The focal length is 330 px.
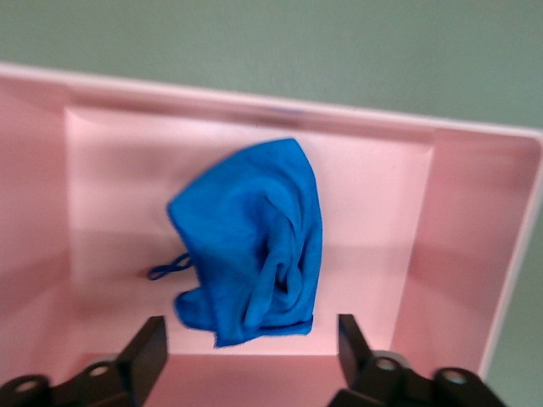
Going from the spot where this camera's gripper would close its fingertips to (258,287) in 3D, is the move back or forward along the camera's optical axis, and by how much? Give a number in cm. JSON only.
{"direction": "forward", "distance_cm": 9.1}

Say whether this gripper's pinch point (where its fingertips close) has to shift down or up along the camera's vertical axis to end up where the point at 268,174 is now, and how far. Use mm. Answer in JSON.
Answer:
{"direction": "up", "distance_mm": 83}

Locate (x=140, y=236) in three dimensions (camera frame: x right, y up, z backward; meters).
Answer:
(-0.111, -0.026, -0.274)

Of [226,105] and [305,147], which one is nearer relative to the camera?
[226,105]

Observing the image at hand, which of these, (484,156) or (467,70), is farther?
(467,70)

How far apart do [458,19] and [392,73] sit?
0.067m

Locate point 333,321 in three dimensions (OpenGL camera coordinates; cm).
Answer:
(5.8, -11.4, -31.8)

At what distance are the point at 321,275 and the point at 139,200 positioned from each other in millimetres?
172

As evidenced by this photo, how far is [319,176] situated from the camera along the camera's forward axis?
0.280 metres

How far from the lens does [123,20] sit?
23.2 centimetres

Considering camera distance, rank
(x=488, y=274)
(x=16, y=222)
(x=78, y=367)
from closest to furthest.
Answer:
(x=16, y=222), (x=488, y=274), (x=78, y=367)

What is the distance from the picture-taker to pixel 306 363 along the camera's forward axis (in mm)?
316

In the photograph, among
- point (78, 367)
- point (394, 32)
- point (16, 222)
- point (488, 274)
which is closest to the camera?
point (16, 222)

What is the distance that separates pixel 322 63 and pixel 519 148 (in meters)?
0.148

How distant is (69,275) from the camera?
0.272 m

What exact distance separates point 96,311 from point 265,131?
8.47 inches

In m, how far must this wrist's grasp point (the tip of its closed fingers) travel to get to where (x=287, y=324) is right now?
0.132

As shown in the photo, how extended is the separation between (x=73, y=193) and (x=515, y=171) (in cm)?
31.9

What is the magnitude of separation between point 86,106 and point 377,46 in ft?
0.744

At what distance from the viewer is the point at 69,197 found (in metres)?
0.258

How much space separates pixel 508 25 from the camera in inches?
10.43

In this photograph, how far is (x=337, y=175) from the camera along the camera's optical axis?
281mm

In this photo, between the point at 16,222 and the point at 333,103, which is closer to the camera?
the point at 16,222

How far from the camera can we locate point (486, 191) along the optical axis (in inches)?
9.04

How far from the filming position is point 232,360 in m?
0.308

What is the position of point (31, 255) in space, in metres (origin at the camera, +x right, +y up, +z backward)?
(-0.166, -0.035, -0.223)

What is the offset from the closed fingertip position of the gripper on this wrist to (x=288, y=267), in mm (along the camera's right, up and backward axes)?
(23, 11, -93)
